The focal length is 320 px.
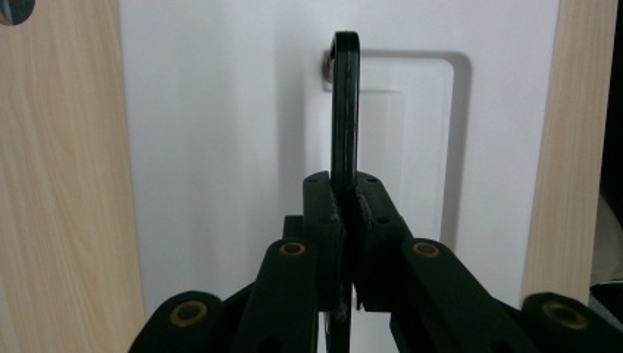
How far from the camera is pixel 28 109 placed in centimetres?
28.8

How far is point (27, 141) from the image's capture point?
294 mm

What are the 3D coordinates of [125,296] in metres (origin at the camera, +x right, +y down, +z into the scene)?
(-0.187, 0.120, 0.319)

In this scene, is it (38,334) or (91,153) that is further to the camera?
(38,334)

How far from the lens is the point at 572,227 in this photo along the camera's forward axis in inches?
11.74

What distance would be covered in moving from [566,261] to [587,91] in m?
0.158

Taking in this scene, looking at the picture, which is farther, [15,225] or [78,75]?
[15,225]

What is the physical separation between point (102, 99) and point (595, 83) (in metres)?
0.436

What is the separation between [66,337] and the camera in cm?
32.9

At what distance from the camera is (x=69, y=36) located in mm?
276

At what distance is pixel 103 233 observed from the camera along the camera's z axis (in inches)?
12.13

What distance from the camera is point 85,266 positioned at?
12.39 inches

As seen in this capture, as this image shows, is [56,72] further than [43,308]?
No

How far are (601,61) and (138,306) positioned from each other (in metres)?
0.485

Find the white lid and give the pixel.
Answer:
(221,133)

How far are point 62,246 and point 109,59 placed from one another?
18.7 cm

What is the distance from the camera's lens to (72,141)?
29.3cm

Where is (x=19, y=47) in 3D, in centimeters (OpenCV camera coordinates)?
(-25.6, -11.3, 27.8)

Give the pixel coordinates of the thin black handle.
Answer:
(343, 103)
